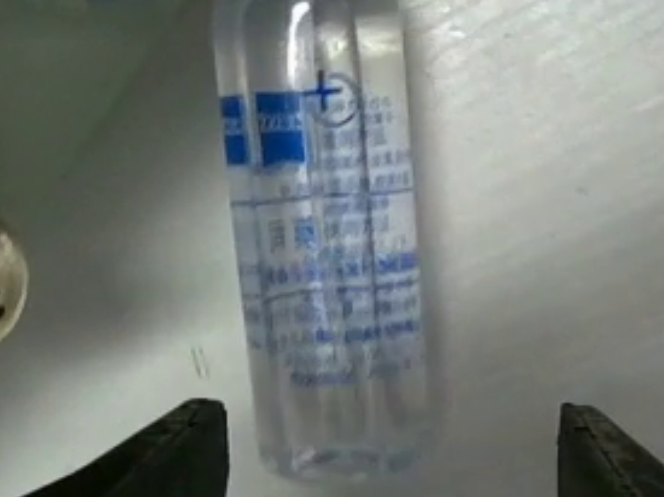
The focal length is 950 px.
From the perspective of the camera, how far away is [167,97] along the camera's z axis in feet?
0.61

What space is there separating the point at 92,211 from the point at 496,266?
79 mm

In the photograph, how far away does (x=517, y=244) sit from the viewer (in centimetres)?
17.8

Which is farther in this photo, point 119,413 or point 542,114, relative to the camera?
point 119,413

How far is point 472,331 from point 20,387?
94mm

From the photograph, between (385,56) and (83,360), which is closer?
(385,56)

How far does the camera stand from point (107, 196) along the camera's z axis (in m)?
0.19

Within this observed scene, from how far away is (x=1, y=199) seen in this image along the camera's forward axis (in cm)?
15.6

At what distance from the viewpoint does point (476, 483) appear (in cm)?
18.5

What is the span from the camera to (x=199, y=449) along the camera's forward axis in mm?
134

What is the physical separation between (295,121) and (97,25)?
38 millimetres

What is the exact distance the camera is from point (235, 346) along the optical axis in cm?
19.0

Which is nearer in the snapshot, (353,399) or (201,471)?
(201,471)

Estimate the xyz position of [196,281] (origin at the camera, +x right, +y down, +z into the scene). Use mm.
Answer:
(-26, 7, 190)

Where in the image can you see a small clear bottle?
(324, 203)

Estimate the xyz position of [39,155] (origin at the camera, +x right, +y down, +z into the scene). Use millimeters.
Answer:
(-45, -14, 155)

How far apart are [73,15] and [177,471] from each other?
0.06 meters

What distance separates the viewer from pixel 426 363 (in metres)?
0.18
